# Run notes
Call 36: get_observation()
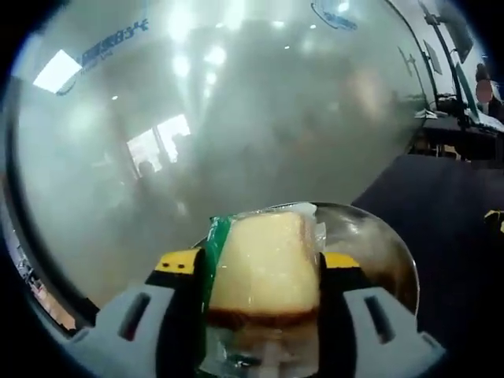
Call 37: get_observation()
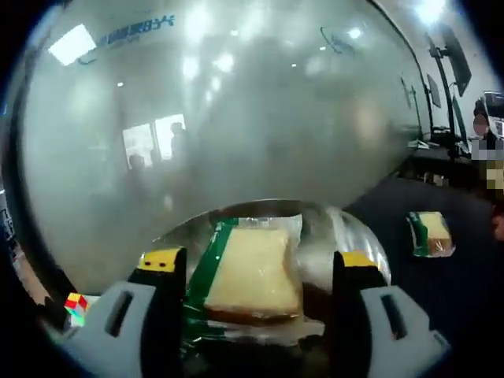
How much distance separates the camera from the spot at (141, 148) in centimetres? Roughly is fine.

22cm

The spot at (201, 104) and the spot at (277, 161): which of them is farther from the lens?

the spot at (277, 161)

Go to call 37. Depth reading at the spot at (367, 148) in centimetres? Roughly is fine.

47cm

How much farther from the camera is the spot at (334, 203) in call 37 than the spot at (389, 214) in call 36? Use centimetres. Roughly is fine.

15cm

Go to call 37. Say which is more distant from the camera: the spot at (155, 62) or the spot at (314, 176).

the spot at (314, 176)

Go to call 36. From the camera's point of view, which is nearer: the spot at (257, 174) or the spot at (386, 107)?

the spot at (257, 174)

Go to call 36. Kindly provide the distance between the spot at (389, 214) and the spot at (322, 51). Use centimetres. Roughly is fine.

41cm

